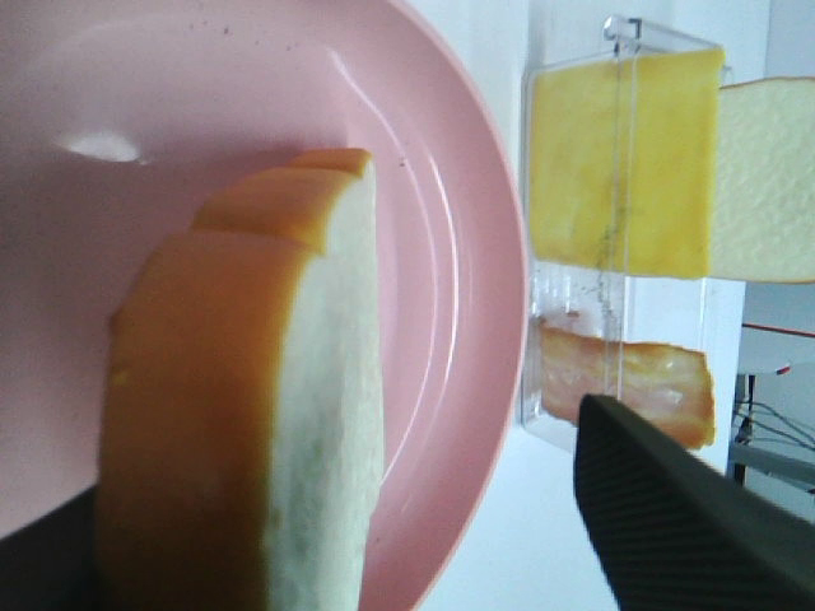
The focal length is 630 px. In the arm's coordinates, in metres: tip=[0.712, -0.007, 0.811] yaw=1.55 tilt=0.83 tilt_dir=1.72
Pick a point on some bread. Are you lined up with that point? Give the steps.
Bread: at (242, 452)
Where the gripper would land, going straight down: (198, 348)
Gap right in the picture ≈ -0.051 m, ignoring height (the point only appears right of the landing spot because of the viewpoint)
Gap up in the picture ≈ 0.028 m, ignoring height (the point only appears below the landing spot because of the viewpoint)
Picture right, in the arm's axes = (cos(yaw), sin(yaw)) = (cos(1.55), sin(1.55)) = (0.021, 1.000)
Picture up, in the arm's axes = (-sin(yaw), cos(yaw)) = (-1.000, 0.021)
Move = gap right · picture right + gap up · picture up = -0.051 · (0.021, 1.000) + 0.028 · (-1.000, 0.021) = (-0.029, -0.050) m
New position = tip + move = (0.712, -0.007) + (-0.029, -0.050) = (0.683, -0.057) m
Distance to move = √((-0.029)² + (-0.050)²) = 0.058 m
Lined up (within 0.02 m)? 0.058 ≥ 0.02, so no
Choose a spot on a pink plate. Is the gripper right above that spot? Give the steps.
Pink plate: at (140, 105)
Where the gripper would land, going straight down: (198, 348)
Gap right in the picture ≈ -0.010 m
Gap up in the picture ≈ 0.063 m
Picture right, in the arm's axes = (cos(yaw), sin(yaw)) = (cos(1.55), sin(1.55)) = (0.021, 1.000)
Picture up, in the arm's axes = (-sin(yaw), cos(yaw)) = (-1.000, 0.021)
Move = gap right · picture right + gap up · picture up = -0.010 · (0.021, 1.000) + 0.063 · (-1.000, 0.021) = (-0.063, -0.009) m
New position = tip + move = (0.712, -0.007) + (-0.063, -0.009) = (0.649, -0.016) m
Distance to move = √((-0.063)² + (-0.009)²) = 0.064 m
Lined up (within 0.02 m)? 0.064 ≥ 0.02, so no
